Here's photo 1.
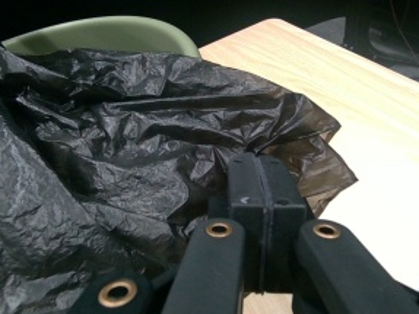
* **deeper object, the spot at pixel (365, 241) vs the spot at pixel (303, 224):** spot at pixel (365, 241)
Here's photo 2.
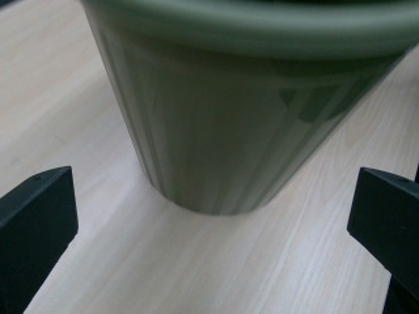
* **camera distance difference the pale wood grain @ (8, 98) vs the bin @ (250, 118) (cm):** 18.3
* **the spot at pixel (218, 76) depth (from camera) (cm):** 11.4
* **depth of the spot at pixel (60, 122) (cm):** 30.4
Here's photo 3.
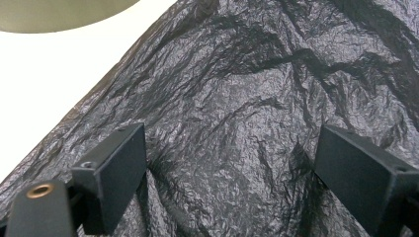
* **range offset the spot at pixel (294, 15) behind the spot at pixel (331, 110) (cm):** 3.2
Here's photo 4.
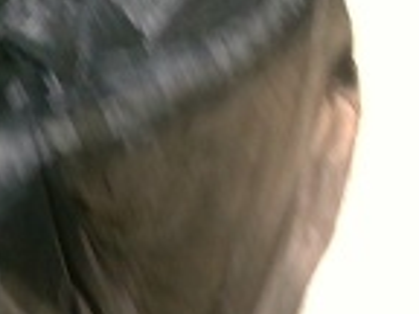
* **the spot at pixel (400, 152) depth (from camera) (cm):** 40.7
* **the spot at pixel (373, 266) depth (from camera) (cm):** 34.7
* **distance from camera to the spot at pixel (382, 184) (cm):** 38.8
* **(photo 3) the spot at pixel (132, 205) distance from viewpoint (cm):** 9.5
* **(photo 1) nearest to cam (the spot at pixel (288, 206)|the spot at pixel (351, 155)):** spot at pixel (288, 206)
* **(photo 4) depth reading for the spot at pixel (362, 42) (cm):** 48.5
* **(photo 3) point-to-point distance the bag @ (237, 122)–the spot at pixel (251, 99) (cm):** 1.8
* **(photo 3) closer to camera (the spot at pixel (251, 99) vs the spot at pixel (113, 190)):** spot at pixel (113, 190)
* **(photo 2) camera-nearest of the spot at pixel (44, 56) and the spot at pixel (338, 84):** spot at pixel (338, 84)
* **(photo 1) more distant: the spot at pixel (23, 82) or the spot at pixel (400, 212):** spot at pixel (400, 212)
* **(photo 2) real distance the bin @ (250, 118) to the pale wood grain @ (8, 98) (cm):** 32.0
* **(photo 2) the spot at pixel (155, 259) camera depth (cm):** 23.2
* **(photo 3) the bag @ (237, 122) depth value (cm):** 12.7
